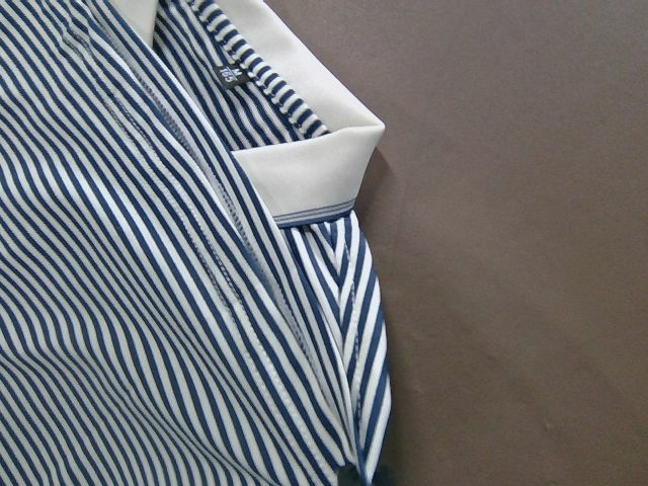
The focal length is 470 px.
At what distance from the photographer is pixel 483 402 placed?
20.6 centimetres

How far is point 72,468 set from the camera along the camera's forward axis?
22.3cm

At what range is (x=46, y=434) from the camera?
0.741 feet

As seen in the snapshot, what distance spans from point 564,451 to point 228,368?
14.8 cm

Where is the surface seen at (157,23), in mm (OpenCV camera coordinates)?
(-86, -112, 241)

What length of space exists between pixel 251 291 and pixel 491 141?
0.425 feet

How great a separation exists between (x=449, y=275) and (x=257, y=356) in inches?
3.65

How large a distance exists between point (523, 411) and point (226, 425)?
0.423ft

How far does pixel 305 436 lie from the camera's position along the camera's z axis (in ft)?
0.625

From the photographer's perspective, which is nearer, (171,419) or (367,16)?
(171,419)

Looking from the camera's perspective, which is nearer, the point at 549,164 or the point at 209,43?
the point at 549,164

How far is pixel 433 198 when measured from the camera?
21.8 cm

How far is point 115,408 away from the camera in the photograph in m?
0.219

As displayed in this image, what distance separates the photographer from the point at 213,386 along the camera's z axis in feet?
0.666

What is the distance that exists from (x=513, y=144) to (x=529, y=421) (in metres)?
0.124

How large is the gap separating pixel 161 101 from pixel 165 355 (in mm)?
120

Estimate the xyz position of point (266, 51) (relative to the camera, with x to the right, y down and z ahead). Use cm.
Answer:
(-2.9, -9.3, 23.0)

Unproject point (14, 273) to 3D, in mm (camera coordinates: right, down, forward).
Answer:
(-154, 16, 231)

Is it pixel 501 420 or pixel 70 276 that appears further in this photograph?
pixel 70 276

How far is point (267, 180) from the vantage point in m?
0.210

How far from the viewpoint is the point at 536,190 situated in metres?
0.212
